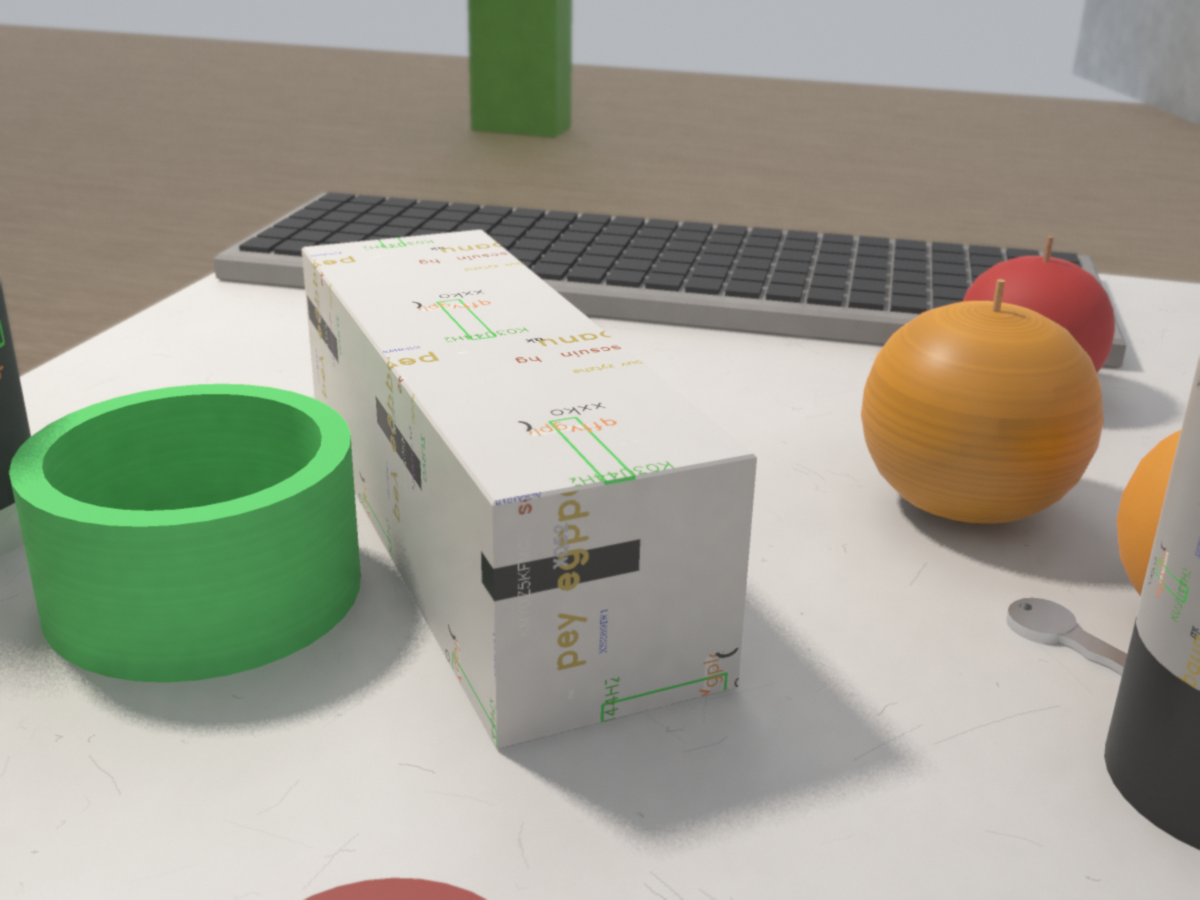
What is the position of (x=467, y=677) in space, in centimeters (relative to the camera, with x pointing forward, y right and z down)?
(33.3, -3.5, 6.0)

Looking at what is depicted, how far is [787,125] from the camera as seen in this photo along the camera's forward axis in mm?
4069

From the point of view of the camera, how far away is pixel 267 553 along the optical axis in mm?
336

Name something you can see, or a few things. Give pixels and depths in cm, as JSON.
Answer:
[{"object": "keyboard", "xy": [664, 265], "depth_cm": 62.4}, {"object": "key", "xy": [1060, 629], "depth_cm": 36.6}]

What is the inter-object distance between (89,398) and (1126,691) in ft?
1.299

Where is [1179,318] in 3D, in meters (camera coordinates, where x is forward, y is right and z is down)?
(0.620, 0.283, -0.064)

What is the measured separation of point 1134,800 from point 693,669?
0.363 feet

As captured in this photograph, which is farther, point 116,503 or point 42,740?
point 116,503

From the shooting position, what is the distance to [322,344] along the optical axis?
1.480 ft

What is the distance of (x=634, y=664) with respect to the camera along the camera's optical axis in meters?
0.324

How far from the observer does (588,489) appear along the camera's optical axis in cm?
29.6

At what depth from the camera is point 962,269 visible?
2.060ft

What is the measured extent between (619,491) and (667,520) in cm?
1.7

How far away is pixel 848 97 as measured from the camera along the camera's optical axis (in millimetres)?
4533

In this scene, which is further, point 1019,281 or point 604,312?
point 604,312

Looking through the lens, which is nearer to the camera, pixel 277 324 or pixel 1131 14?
pixel 277 324

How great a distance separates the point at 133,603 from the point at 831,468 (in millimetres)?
249

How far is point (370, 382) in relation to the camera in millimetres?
387
